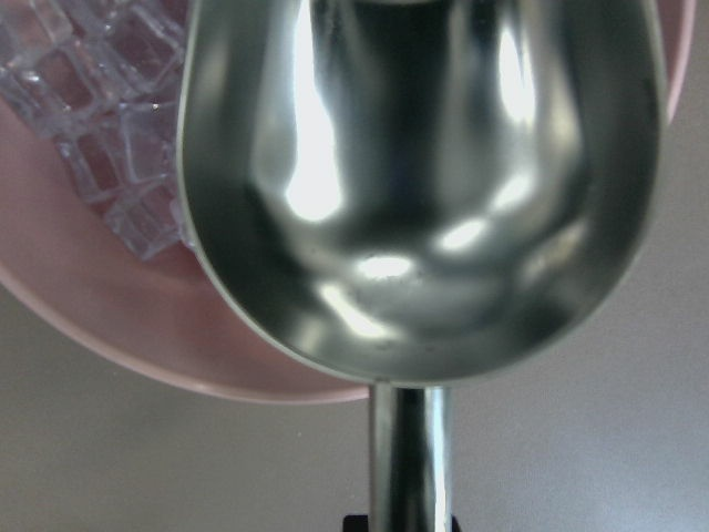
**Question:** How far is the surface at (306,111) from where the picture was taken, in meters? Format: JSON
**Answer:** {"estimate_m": 0.126}

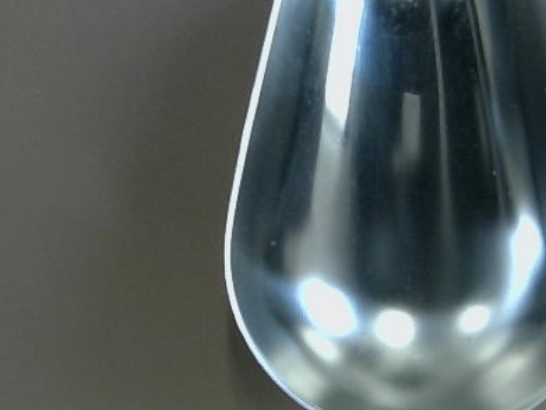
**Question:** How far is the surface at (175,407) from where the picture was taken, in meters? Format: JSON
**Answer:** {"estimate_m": 0.221}

